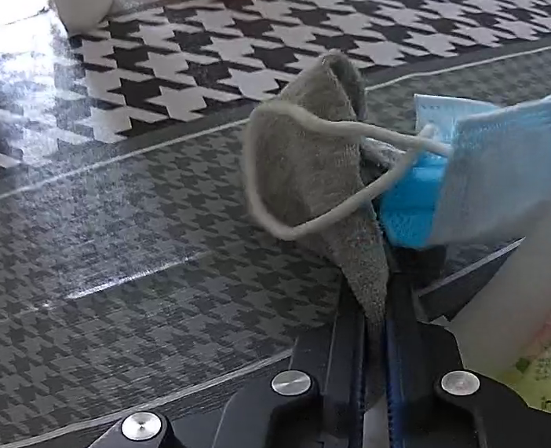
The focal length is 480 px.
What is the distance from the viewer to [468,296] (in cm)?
14.9

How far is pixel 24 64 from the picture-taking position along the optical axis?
24.0cm

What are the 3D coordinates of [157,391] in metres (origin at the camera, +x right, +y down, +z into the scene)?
(-0.036, 0.049, 0.135)

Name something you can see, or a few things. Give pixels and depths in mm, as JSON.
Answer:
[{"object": "grey sock", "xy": [319, 159], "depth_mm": 112}, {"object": "translucent white tube", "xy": [542, 269], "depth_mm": 116}]

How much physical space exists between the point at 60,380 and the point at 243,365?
0.059 m

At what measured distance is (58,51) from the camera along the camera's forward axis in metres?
0.246

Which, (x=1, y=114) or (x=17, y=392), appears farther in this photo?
(x=1, y=114)

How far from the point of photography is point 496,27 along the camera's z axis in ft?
0.854

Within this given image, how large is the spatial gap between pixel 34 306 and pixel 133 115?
0.098 m

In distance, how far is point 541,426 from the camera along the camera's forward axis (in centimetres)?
6.6

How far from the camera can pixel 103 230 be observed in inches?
6.74

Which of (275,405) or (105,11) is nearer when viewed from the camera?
(275,405)

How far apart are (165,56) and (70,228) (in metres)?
0.112

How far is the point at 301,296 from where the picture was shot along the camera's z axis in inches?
6.06

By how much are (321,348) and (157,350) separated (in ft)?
0.223

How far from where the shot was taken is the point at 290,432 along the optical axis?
75mm

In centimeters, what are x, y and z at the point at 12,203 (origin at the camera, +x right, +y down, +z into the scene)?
(-10.9, -0.5, 17.9)

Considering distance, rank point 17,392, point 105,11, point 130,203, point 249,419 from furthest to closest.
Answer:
point 105,11 > point 130,203 > point 17,392 > point 249,419
